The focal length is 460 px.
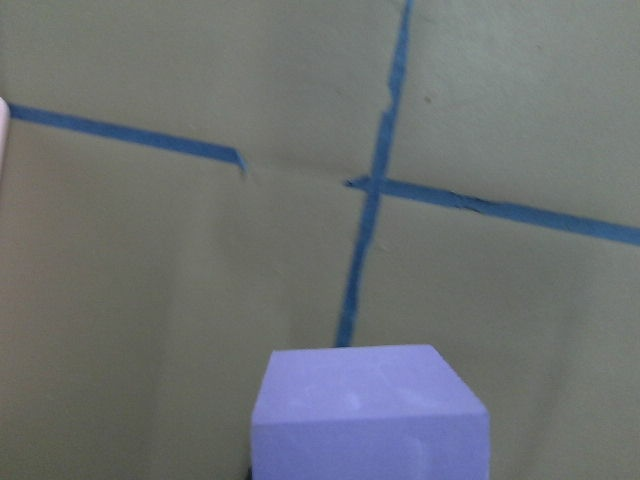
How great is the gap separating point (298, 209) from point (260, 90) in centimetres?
8.1

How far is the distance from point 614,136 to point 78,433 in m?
0.378

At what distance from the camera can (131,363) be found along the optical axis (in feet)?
0.965

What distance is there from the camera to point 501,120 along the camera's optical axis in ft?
0.924

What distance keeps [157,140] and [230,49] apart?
76mm

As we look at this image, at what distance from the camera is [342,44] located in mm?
295

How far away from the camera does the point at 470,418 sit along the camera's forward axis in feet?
0.376

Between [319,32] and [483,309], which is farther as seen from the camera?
[319,32]

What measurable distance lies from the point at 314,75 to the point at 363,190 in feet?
0.265

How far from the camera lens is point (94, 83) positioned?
31.0 centimetres

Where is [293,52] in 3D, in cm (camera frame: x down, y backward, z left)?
(-12.0, -29.7, 1.8)

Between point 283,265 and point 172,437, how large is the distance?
5.03 inches

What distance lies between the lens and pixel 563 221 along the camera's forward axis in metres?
0.274

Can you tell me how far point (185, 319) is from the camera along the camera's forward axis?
0.293 meters

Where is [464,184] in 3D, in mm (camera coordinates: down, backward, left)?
(-33, -281, -87)

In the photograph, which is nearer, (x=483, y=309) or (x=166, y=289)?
(x=483, y=309)

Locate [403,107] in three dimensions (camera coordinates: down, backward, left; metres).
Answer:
(-0.082, -0.288, -0.051)

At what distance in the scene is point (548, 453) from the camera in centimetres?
26.6

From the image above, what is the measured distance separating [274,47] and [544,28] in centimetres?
16.8

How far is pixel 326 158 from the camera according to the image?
0.291 m
